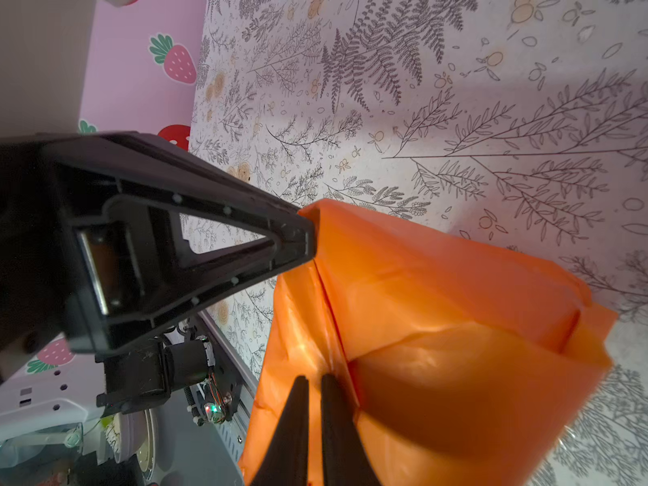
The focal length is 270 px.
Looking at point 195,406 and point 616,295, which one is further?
point 195,406

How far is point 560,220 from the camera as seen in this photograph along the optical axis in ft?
0.51

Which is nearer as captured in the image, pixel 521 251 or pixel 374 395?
pixel 374 395

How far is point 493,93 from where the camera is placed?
0.582ft

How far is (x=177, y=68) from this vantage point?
1.825 ft

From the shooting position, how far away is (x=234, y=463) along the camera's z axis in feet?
1.28

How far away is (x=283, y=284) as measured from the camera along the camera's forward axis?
113 mm

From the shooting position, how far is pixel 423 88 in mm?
209

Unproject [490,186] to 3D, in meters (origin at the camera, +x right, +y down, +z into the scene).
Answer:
(0.107, -0.034, 0.178)

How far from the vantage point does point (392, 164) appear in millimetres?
227

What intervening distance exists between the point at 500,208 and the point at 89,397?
44.6 cm

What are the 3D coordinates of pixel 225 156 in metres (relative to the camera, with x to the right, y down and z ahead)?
(-0.162, -0.133, 0.439)

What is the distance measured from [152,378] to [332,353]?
0.37m

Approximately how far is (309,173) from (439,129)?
14.1cm

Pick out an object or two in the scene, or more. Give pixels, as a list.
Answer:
- paper (457,337)

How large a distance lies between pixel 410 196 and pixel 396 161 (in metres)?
0.03

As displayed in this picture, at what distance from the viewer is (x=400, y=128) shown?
0.22 meters

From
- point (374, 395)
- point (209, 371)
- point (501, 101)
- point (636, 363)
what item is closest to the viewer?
point (374, 395)
